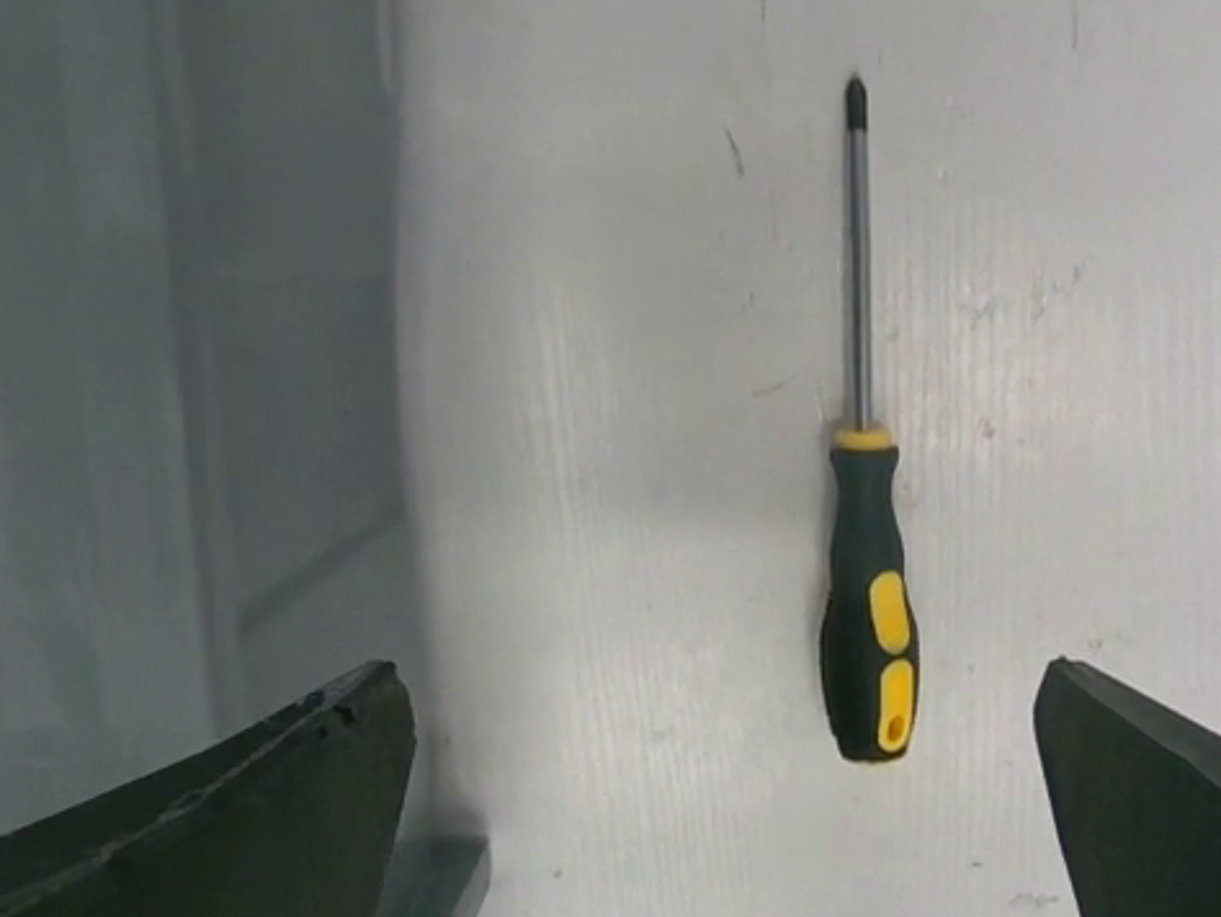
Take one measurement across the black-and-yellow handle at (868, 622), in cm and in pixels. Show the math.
Actual size ≈ 9.9 cm
Endpoints: (868, 428), (868, 761)
Size in the image = 761 - 428 = 333 px
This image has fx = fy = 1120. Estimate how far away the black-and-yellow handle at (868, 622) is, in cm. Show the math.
Distance from the camera = focal length * actual size / size in the image = 1120 * 9.9 / 333 = 33.3 cm
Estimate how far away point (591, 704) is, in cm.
36.0
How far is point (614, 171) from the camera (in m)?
0.320
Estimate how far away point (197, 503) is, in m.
0.342
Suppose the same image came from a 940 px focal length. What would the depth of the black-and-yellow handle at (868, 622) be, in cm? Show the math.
Distance from the camera = focal length * actual size / size in the image = 940 * 9.9 / 333 = 27.9 cm
